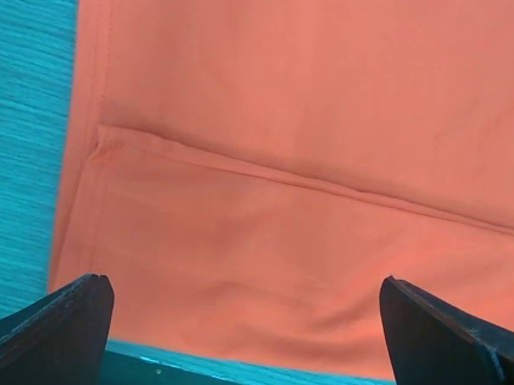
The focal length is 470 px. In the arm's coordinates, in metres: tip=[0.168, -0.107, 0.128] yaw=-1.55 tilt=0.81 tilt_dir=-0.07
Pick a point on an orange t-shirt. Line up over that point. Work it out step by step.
Orange t-shirt: at (306, 123)
Going straight down, the gripper lands at: (228, 252)
Offset right in the picture ≈ 0.044 m
Offset up in the picture ≈ 0.071 m
Picture right, in the arm's axes = (cos(yaw), sin(yaw)) = (cos(-1.55), sin(-1.55)) = (0.021, -1.000)
Picture up, in the arm's axes = (-sin(yaw), cos(yaw)) = (1.000, 0.021)
Move = offset right × picture right + offset up × picture up = 0.044 × (0.021, -1.000) + 0.071 × (1.000, 0.021) = (0.072, -0.043) m
Target = tip + move = (0.168, -0.107) + (0.072, -0.043) = (0.240, -0.150) m
Distance to move = √(0.072² + (-0.043)²) = 0.084 m
Already lined up (within 0.02 m)? 0.084 ≥ 0.02, so no
